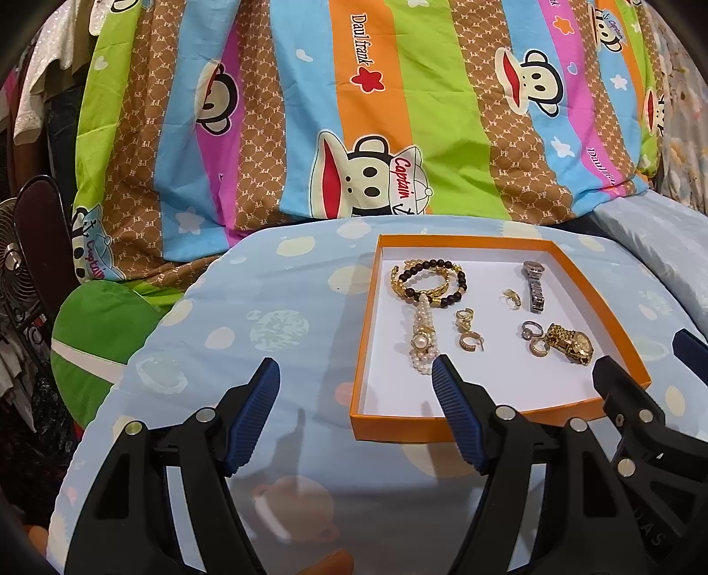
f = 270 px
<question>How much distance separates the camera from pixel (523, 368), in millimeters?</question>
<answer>163 millimeters</answer>
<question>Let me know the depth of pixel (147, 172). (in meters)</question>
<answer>0.355 meters</answer>
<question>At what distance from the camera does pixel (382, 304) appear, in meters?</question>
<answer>0.236 meters</answer>
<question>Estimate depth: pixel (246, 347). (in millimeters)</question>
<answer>209 millimeters</answer>
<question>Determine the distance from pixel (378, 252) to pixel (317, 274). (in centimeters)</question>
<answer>7.0 centimeters</answer>
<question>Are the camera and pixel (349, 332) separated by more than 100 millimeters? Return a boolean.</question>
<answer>True</answer>
